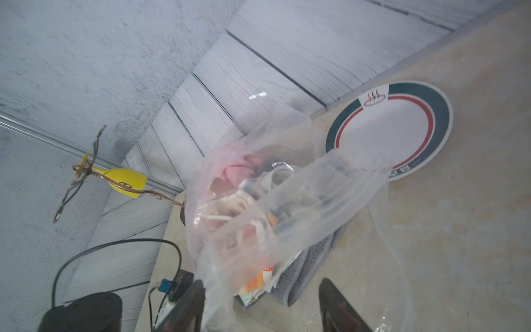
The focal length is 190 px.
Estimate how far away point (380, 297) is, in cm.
23.2
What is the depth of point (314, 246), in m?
0.301
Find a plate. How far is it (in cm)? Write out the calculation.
Pixel: (401, 116)
Edges: (348, 105), (442, 146)
Apparent span = √((442 - 348)² + (146 - 105)²) = 103 px
Physical span ≈ 15.9 cm
Distance from the camera = focal length × physical span / apparent span = 190 × 15.9 / 103 = 29.3 cm
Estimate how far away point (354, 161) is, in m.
0.309
